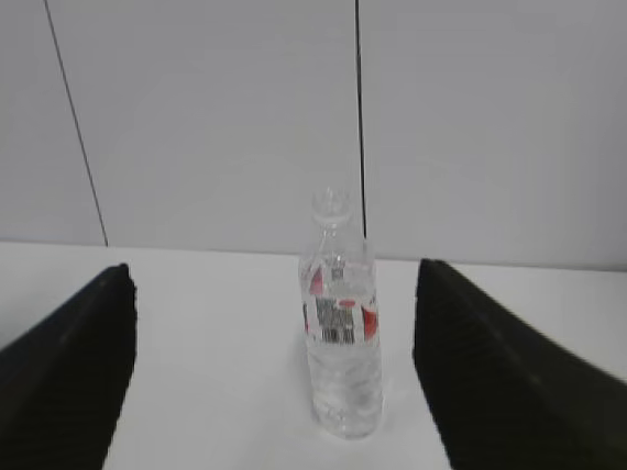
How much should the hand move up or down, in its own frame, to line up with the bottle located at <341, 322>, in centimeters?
down by 17.4 centimeters

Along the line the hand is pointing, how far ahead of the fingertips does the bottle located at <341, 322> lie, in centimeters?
20.9 centimeters

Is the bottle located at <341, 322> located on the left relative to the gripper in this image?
no

